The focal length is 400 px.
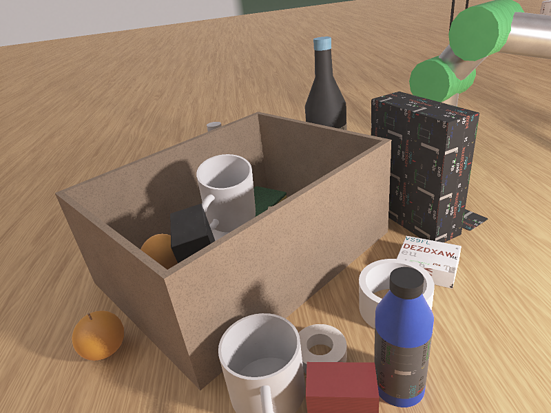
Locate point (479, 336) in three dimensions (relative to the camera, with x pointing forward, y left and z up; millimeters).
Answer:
(491, -248, -159)

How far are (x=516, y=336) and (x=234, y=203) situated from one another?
1.318ft

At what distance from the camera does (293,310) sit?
558mm

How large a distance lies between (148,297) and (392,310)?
10.42 inches

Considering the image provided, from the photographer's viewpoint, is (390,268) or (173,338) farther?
(390,268)

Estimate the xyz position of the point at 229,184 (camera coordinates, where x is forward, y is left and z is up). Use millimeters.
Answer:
(671, 77, 36)

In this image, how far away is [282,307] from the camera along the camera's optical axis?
538 mm

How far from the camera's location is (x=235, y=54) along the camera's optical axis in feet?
7.880

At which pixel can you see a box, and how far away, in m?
(432, 258), 0.581 m

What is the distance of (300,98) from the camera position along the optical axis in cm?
145.0

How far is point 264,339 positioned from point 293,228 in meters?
0.136

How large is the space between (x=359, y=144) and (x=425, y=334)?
34.9 cm

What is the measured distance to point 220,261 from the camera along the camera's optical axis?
430 millimetres

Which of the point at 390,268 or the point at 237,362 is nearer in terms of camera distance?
the point at 237,362

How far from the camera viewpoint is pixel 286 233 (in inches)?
19.55

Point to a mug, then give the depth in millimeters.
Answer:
(229, 200), 588 millimeters

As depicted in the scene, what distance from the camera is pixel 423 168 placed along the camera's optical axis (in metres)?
0.612

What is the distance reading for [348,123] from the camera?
1177 mm

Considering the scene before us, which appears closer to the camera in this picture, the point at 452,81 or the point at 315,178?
the point at 315,178
